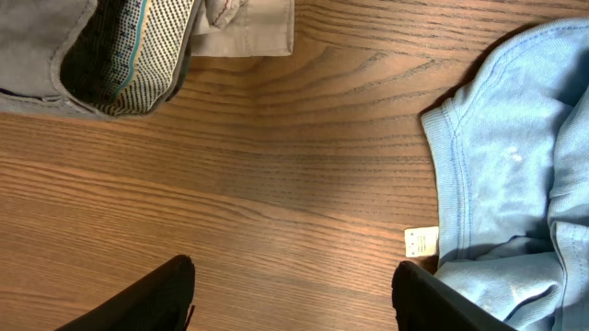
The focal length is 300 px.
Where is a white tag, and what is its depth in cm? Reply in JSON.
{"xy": [420, 237], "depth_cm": 22.9}
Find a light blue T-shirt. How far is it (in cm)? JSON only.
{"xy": [508, 130], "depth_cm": 19.0}
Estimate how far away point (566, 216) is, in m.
0.19
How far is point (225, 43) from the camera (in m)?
0.18
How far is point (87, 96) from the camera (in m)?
0.14
